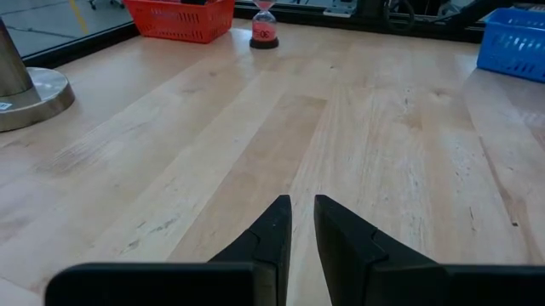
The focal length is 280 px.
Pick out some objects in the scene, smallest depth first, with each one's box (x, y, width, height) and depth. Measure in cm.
silver metal lamp base: [0, 68, 75, 64]; 26.0 cm
blue plastic basket: [477, 8, 68, 74]; 32.6 cm
red sand hourglass: [250, 0, 28, 49]; 40.9 cm
red plastic basket: [124, 0, 110, 43]; 41.1 cm

